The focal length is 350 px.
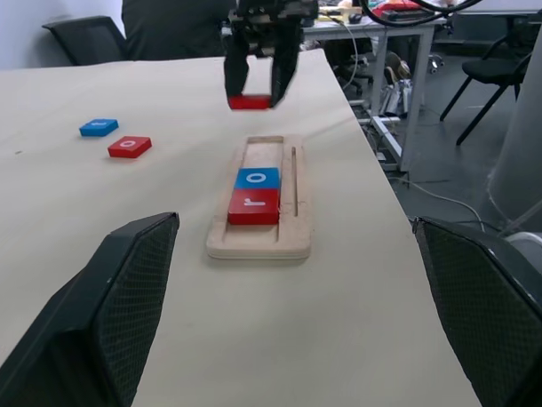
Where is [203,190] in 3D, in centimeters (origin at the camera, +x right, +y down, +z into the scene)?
(-5.0, -0.9, 25.5)

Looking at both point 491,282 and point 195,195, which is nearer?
point 491,282

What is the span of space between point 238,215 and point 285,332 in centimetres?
8.2

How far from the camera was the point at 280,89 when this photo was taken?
0.293 meters

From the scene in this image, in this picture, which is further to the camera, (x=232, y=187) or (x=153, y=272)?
(x=232, y=187)

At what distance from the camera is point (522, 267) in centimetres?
6.6

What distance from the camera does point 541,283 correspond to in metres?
0.063

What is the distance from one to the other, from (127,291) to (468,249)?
72 millimetres

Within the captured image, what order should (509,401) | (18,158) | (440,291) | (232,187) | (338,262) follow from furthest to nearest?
(18,158) → (232,187) → (338,262) → (440,291) → (509,401)

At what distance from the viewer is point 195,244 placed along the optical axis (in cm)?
20.3

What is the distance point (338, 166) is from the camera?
27.8cm

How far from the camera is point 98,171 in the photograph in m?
0.292

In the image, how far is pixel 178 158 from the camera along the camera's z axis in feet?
1.002

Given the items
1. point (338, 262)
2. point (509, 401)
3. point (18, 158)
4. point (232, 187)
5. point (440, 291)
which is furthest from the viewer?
point (18, 158)

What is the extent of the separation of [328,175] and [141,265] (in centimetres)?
20.8

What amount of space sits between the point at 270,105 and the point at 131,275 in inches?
10.34

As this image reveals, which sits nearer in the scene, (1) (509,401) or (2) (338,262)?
(1) (509,401)

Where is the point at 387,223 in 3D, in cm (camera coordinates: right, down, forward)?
(7.1, 1.2, 21.2)

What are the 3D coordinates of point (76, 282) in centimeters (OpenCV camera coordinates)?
(-3.6, 1.5, 6.3)

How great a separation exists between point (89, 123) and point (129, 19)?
80.3 centimetres

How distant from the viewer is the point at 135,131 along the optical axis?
370 mm

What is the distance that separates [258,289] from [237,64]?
222 mm

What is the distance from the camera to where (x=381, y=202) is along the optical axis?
0.232m
